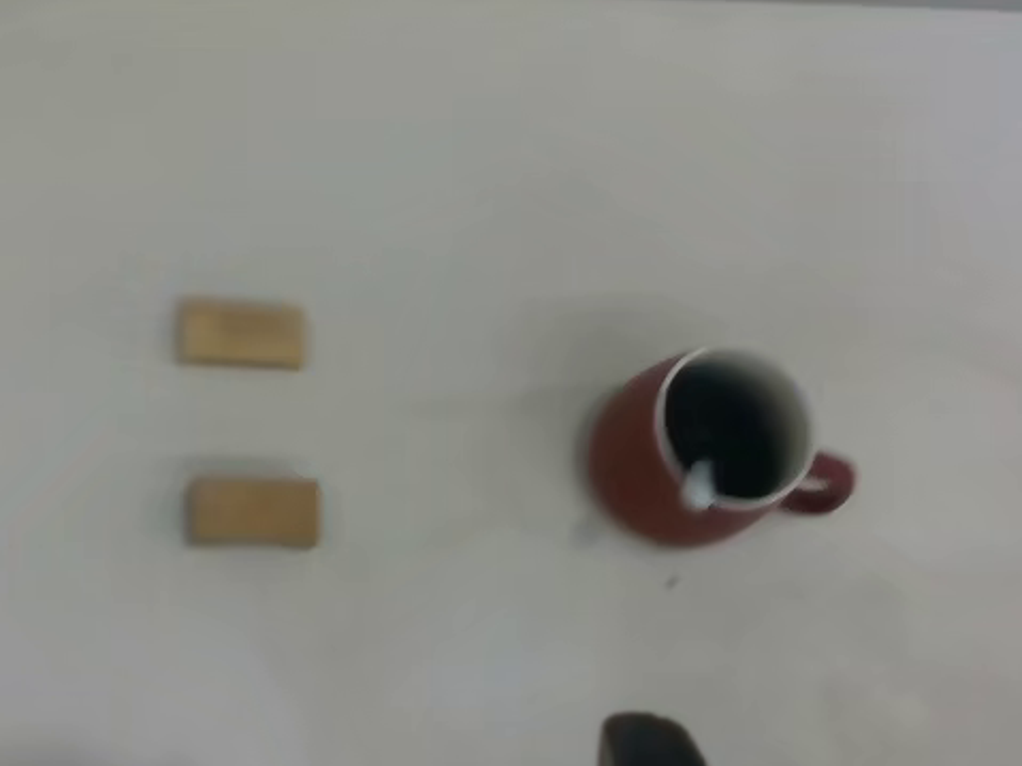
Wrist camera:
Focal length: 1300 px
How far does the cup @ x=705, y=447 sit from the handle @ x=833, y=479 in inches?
2.7
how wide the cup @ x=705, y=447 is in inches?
4.3
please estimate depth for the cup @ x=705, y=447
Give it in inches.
26.4
